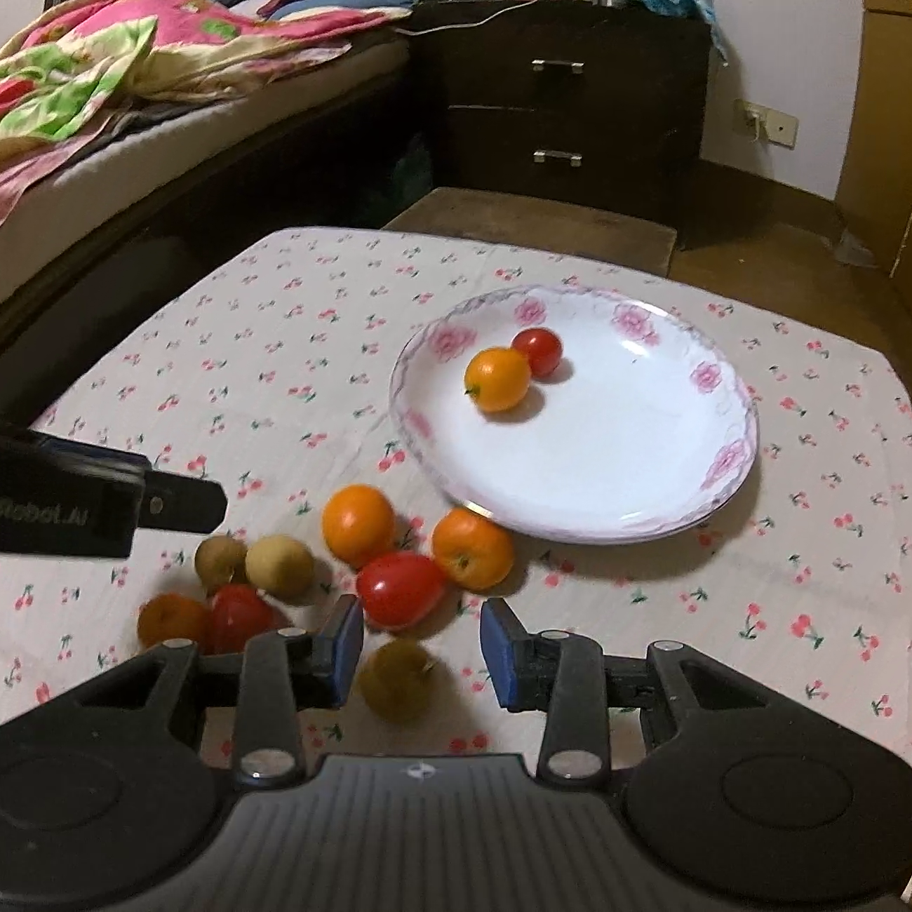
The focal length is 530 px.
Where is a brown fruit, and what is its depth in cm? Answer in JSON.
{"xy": [396, 679], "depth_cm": 18.0}
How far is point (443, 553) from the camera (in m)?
0.209
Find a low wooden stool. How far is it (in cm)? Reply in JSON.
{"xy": [528, 218], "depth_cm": 46.7}
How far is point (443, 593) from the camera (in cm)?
20.7
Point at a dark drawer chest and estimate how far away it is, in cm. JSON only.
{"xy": [556, 106], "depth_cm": 76.6}
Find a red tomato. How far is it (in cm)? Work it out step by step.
Location: (539, 351)
Edge pixels: (526, 329), (555, 371)
Span in pixels = √((555 − 526)² + (371 − 329)²) = 51 px
True span ≈ 2.8 cm
Distance from the camera = focal length × true span ÷ span in pixels = 530 × 2.8 ÷ 51 = 29.1 cm
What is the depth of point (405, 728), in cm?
18.6
